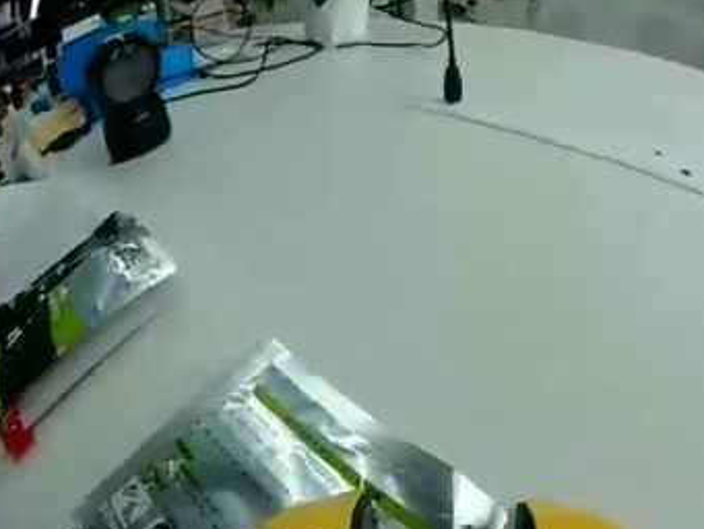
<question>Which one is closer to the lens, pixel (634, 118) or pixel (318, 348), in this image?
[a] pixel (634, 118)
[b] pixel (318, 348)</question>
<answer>b</answer>
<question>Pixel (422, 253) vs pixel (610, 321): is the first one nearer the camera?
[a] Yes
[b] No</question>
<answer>b</answer>
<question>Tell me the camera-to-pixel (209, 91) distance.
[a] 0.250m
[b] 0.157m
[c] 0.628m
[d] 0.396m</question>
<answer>c</answer>
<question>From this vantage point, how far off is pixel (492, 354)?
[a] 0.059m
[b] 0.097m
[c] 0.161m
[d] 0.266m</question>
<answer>c</answer>
